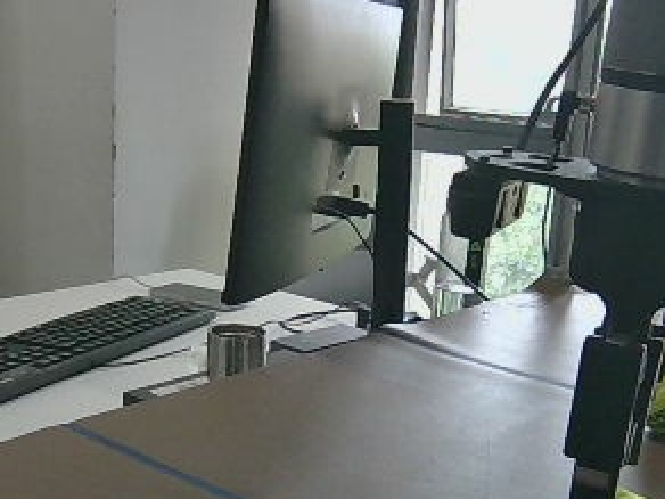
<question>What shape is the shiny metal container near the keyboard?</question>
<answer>It is cylindrical.</answer>
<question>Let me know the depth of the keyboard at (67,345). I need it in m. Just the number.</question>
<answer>1.28</answer>
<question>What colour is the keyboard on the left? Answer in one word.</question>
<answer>Black</answer>
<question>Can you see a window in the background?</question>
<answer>Yes, there is a window behind the monitor.</answer>
